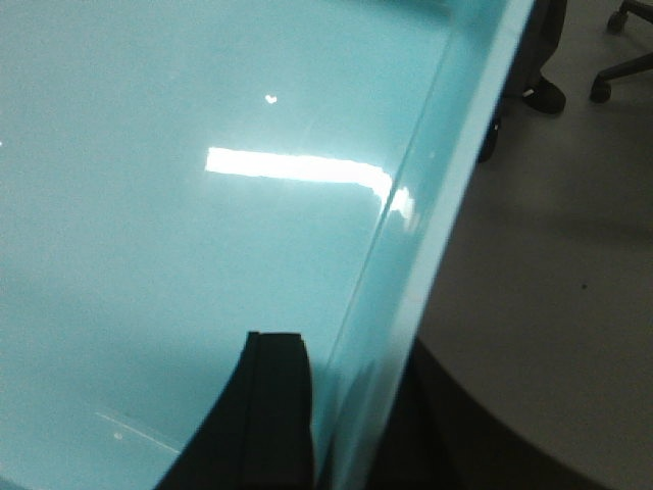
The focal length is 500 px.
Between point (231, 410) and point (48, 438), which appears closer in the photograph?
point (231, 410)

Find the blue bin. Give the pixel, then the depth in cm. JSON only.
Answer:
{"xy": [204, 203], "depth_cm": 18.7}

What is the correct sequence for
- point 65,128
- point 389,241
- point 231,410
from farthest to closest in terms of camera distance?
1. point 65,128
2. point 389,241
3. point 231,410

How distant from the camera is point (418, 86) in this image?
7.64 inches

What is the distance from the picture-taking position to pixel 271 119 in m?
0.190

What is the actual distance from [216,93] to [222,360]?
0.100 metres

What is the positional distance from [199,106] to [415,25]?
9.0 cm

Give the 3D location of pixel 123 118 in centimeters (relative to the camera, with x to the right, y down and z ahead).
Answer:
(-7.8, -4.2, 19.6)

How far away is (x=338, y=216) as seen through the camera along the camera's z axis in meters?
0.185

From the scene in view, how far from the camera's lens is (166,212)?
7.39 inches

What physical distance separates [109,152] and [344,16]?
0.347 feet

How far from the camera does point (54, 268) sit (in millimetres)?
189

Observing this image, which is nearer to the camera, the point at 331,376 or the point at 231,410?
the point at 231,410

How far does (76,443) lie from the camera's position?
182mm

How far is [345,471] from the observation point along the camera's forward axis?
8.0 cm

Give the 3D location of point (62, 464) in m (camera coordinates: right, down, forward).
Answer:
(-0.093, 0.084, 0.180)

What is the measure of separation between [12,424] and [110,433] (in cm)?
3.6

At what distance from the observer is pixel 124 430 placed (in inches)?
7.20
